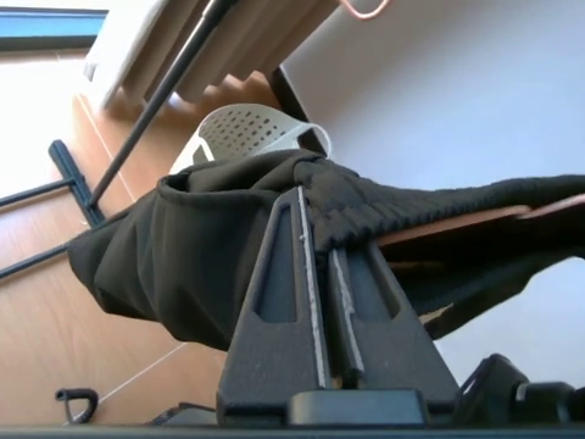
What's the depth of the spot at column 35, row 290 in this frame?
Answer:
The camera is 91.7 cm from the spot at column 35, row 290.
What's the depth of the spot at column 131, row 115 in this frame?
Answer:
The camera is 124.4 cm from the spot at column 131, row 115.
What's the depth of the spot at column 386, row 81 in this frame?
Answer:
The camera is 142.0 cm from the spot at column 386, row 81.
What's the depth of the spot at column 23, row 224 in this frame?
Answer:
The camera is 94.9 cm from the spot at column 23, row 224.
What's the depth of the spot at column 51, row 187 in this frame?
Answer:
The camera is 100.6 cm from the spot at column 51, row 187.
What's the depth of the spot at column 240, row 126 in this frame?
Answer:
The camera is 122.0 cm from the spot at column 240, row 126.
